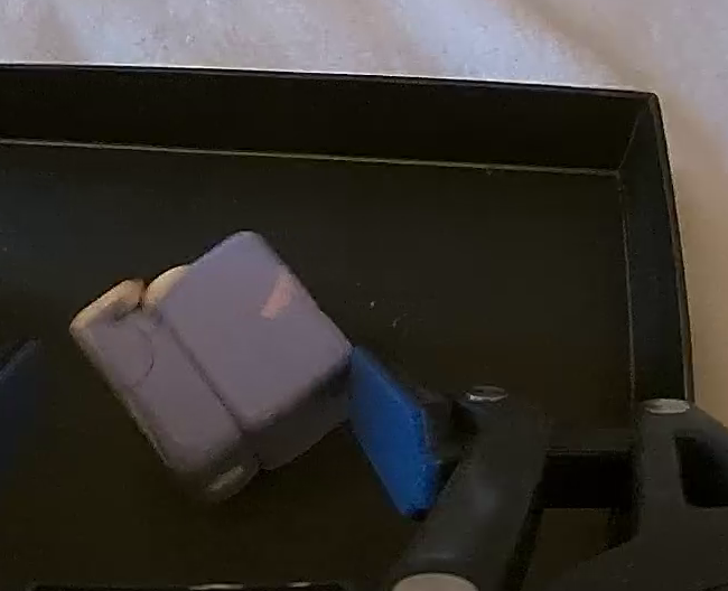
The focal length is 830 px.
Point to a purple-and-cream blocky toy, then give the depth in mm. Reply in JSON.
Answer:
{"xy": [225, 367], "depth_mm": 165}

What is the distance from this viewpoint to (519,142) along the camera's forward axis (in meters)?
0.226

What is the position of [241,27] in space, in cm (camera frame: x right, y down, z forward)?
(-4.1, -9.3, 27.5)

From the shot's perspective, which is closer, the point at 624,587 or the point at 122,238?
the point at 624,587

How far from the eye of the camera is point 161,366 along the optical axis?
6.48 inches

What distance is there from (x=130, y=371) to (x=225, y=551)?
5.4 cm

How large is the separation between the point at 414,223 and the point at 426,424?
134mm

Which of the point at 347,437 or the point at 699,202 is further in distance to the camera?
the point at 699,202

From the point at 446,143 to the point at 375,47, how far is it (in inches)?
2.32

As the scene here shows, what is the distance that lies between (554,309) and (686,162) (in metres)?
0.069

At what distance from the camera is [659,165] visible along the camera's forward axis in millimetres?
195

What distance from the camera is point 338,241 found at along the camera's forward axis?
225 mm

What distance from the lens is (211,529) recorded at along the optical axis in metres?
0.191

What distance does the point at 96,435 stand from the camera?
0.200 meters

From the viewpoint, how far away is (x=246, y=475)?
17.7cm

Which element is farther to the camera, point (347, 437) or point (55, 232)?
point (55, 232)

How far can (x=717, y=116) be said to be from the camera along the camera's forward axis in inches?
9.75

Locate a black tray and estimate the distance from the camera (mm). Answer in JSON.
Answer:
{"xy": [650, 222], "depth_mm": 202}

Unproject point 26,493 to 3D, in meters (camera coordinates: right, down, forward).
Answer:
(-0.081, 0.052, 0.192)
